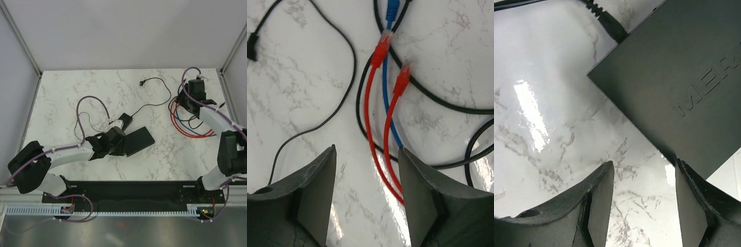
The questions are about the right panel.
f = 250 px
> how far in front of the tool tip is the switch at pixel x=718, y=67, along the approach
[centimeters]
about 4.2 centimetres
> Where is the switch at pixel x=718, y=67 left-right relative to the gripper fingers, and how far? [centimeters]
right by 4.4 centimetres
